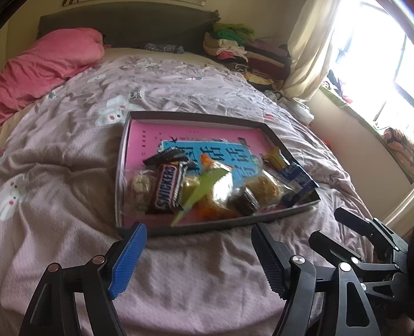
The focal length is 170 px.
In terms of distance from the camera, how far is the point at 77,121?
0.256m

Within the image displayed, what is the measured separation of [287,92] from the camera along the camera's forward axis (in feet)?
4.870

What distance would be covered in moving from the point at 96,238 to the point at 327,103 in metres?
2.032

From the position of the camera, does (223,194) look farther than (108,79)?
No

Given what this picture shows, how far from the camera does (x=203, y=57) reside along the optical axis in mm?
1425

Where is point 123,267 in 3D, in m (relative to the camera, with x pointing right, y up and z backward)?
(-0.042, -0.049, -0.068)

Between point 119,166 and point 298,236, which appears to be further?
point 298,236

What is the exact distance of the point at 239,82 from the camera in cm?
86.3

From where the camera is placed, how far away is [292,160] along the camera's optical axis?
0.313 meters

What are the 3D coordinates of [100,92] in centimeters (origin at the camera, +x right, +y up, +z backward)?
(-28.4, 20.9, -37.3)

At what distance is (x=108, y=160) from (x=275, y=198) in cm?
23.0

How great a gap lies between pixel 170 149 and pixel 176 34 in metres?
1.901

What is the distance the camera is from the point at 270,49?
4.940 ft

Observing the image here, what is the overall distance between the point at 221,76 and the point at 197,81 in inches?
10.92

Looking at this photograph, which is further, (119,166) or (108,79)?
(108,79)

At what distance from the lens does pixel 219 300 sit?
0.139m

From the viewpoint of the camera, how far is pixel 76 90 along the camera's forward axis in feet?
1.240
